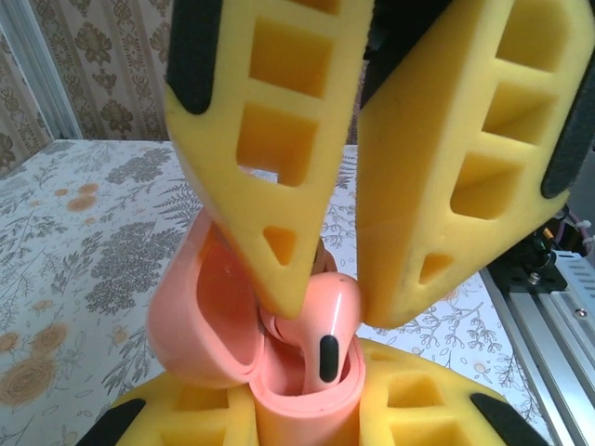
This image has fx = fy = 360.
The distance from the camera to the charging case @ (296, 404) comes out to 2.3 inches.
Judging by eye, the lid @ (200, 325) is 2.1 inches from the camera.
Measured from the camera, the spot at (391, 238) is 2.6 inches away.
